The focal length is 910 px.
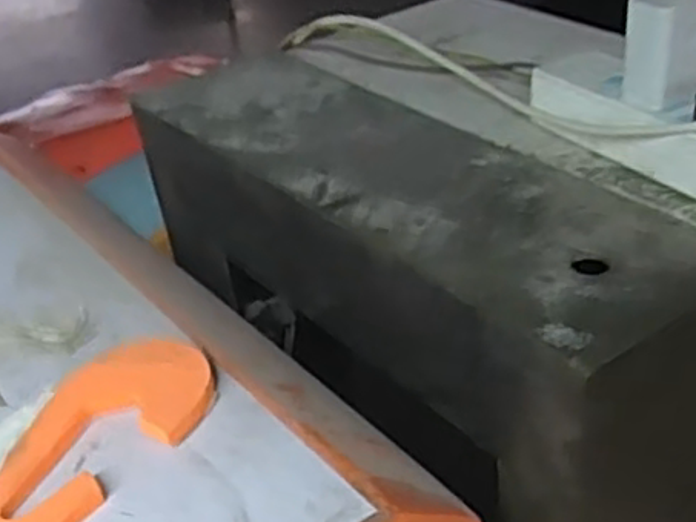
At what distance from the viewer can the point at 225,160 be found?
0.54m

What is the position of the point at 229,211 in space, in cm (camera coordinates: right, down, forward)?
(-6.9, -2.8, 56.6)

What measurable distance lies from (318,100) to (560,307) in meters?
0.27

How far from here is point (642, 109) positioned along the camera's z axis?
1.497 feet

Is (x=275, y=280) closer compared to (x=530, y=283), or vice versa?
(x=530, y=283)

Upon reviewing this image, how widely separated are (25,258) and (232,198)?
134mm

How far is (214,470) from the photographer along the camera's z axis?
1.348 ft

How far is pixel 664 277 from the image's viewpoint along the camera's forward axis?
38.6cm

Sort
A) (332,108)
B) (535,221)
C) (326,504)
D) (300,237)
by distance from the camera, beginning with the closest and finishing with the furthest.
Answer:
(326,504)
(535,221)
(300,237)
(332,108)

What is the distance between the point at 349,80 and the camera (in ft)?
2.01

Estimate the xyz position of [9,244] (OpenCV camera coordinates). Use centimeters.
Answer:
(-20.6, -0.8, 59.3)

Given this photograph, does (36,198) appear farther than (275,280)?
Yes

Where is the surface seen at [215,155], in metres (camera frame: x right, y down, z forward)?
(-0.074, -0.059, 0.549)

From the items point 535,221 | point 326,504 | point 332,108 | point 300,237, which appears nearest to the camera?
point 326,504

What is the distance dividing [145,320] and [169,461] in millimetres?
120

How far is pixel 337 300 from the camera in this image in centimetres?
49.2

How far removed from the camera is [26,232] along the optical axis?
601 millimetres

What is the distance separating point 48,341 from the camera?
1.677ft

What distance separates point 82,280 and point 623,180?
1.019 feet

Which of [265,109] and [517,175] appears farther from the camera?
[265,109]

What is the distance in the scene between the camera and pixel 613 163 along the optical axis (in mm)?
481

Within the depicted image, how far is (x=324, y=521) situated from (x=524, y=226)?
16.9cm

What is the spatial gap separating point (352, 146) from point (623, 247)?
181mm
